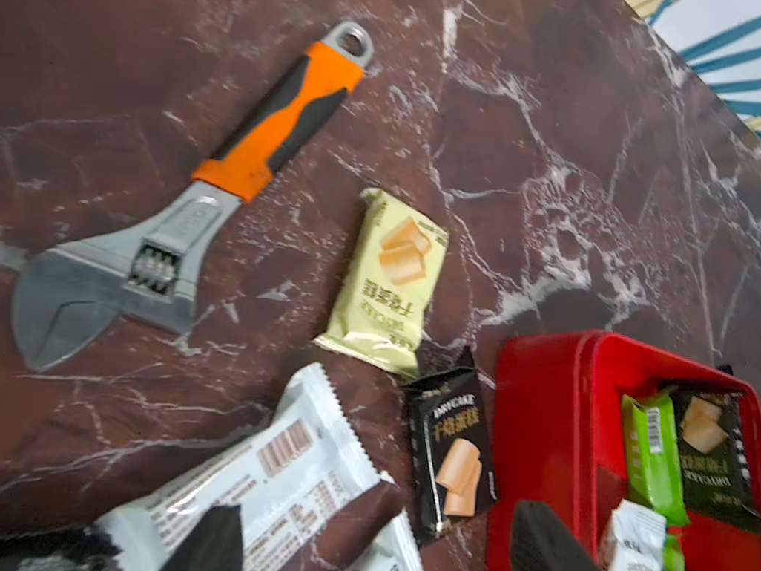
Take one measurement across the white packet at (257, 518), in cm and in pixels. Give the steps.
Actual span ≈ 4.6 cm
Opposite edges: (213, 458), (288, 559)
Span in the image = √((288 − 213)² + (559 − 458)²) = 126 px
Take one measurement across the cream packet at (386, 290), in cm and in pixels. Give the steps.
Actual span ≈ 7.3 cm
Opposite edges: (364, 360), (412, 209)
Span in the image = √((412 − 364)² + (360 − 209)²) = 158 px
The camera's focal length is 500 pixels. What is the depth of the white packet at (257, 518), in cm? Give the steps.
Depth = focal length × actual span / span in the image = 500 × 4.6 / 126 = 18.3 cm
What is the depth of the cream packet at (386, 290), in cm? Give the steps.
Depth = focal length × actual span / span in the image = 500 × 7.3 / 158 = 23.1 cm
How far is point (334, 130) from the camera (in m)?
0.254
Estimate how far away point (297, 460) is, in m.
0.194
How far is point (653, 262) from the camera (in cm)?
40.1
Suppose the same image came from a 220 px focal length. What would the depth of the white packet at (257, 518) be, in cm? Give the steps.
Depth = focal length × actual span / span in the image = 220 × 4.6 / 126 = 8.0 cm
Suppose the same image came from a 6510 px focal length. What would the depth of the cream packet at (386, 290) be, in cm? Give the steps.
Depth = focal length × actual span / span in the image = 6510 × 7.3 / 158 = 300.8 cm
